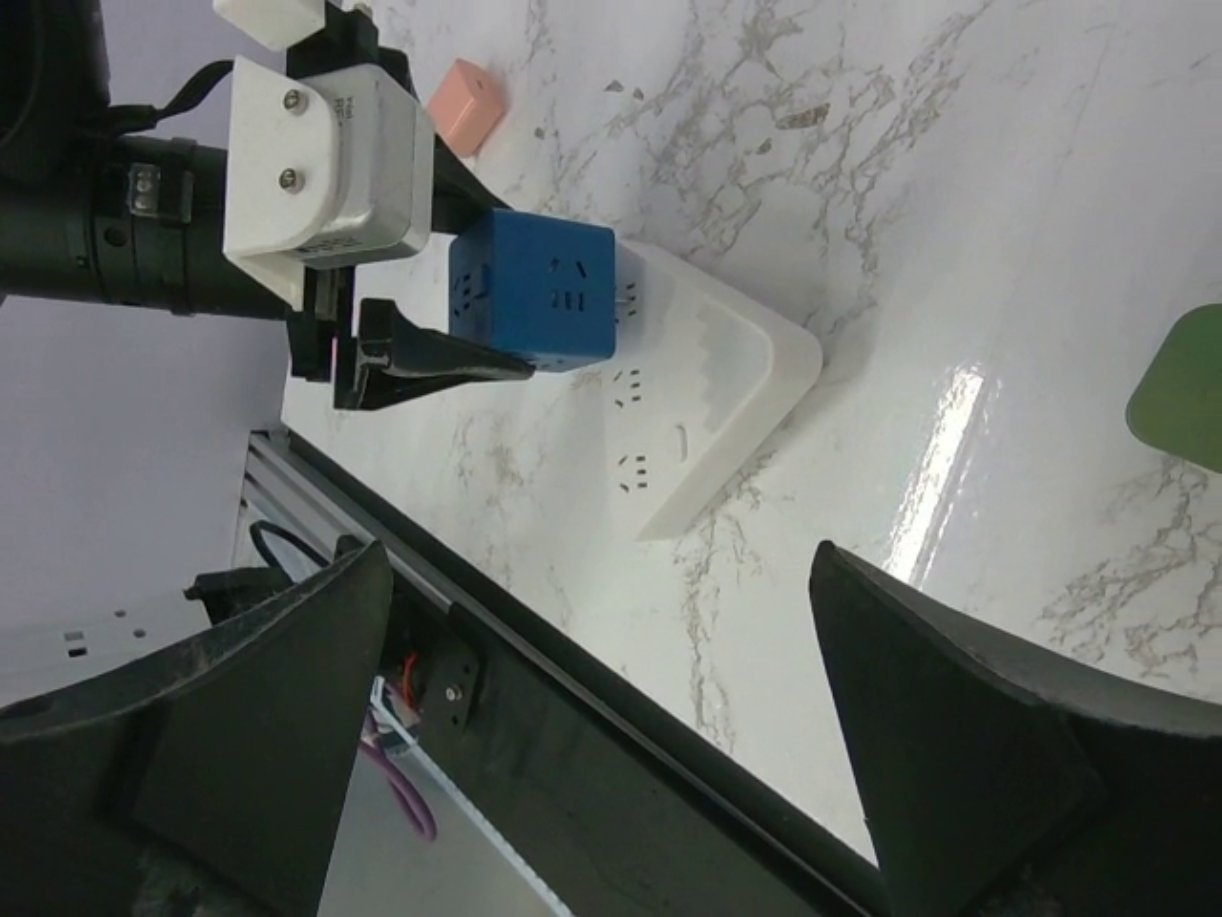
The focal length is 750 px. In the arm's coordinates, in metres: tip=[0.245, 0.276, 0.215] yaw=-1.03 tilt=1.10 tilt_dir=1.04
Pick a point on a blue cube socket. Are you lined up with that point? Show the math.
Blue cube socket: at (531, 277)
Going straight down, the gripper lands at: (947, 522)
Gap right in the image ≈ -0.131 m
Gap up in the image ≈ 0.103 m
Image right, in the arm's axes = (cos(yaw), sin(yaw)) = (cos(-1.03), sin(-1.03)) = (0.515, -0.857)
Image up, in the arm's axes = (-sin(yaw), cos(yaw)) = (0.857, 0.515)
Move = gap right · image right + gap up · image up = -0.131 · (0.515, -0.857) + 0.103 · (0.857, 0.515) = (0.021, 0.165) m
Goal = tip + move = (0.245, 0.276) + (0.021, 0.165) = (0.266, 0.441) m
Length of the move = √(0.021² + 0.165²) = 0.166 m
Lined up (within 0.02 m)? 0.166 ≥ 0.02, so no
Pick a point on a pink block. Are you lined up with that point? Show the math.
Pink block: at (468, 104)
Going straight down, the gripper lands at: (947, 522)
Gap right in the image ≈ -0.267 m
Gap up in the image ≈ 0.253 m
Image right, in the arm's axes = (cos(yaw), sin(yaw)) = (cos(-1.03), sin(-1.03)) = (0.515, -0.857)
Image up, in the arm's axes = (-sin(yaw), cos(yaw)) = (0.857, 0.515)
Move = gap right · image right + gap up · image up = -0.267 · (0.515, -0.857) + 0.253 · (0.857, 0.515) = (0.079, 0.359) m
Goal = tip + move = (0.245, 0.276) + (0.079, 0.359) = (0.324, 0.635) m
Length of the move = √(0.079² + 0.359²) = 0.368 m
Lined up (within 0.02 m)? 0.368 ≥ 0.02, so no
